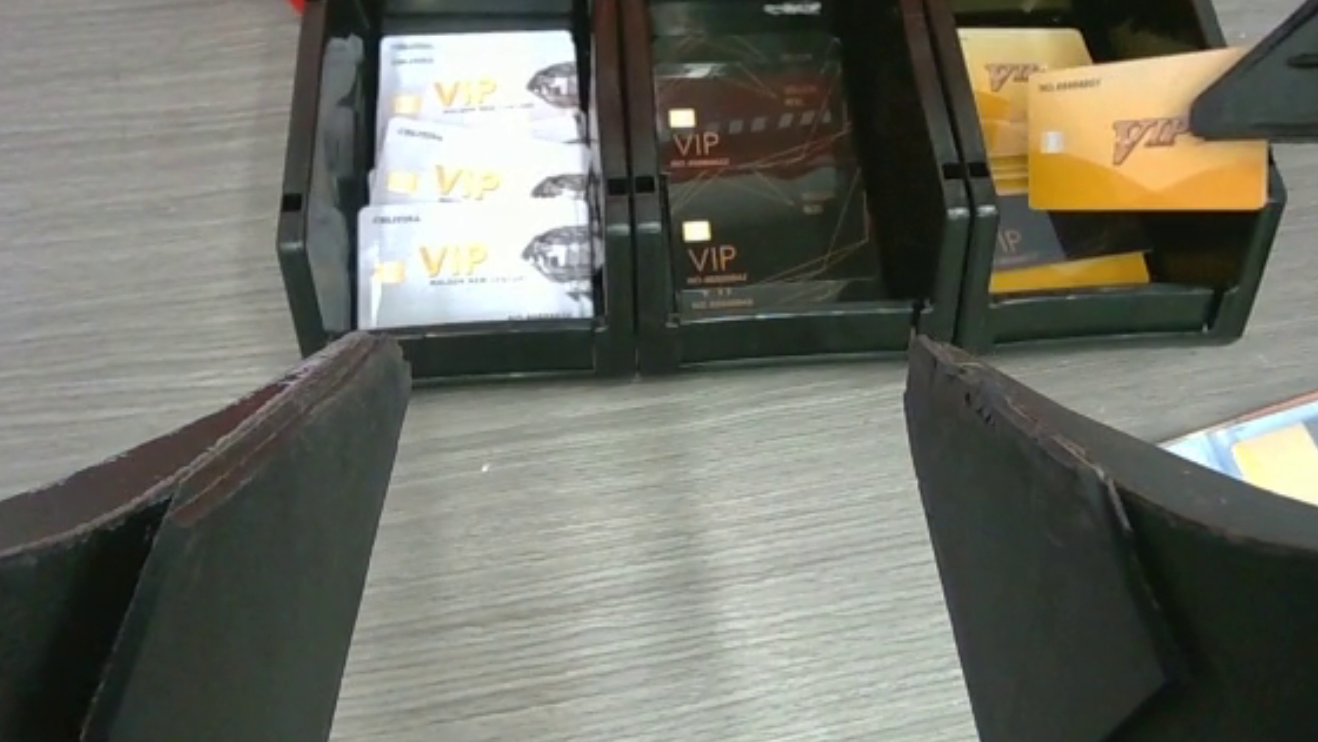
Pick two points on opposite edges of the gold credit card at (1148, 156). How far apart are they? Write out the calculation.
True span ~ 5.4 cm
Opposite edges: (1148, 60), (1148, 210)
Apparent span = 210 - 60 = 150 px
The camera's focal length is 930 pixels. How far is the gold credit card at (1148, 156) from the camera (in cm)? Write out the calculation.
Depth = focal length * true span / apparent span = 930 * 5.4 / 150 = 33.5 cm
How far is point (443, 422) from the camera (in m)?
0.364
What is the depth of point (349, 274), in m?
0.359
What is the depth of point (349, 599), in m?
0.123
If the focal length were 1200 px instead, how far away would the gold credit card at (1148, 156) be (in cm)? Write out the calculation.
Depth = focal length * true span / apparent span = 1200 * 5.4 / 150 = 43.2 cm
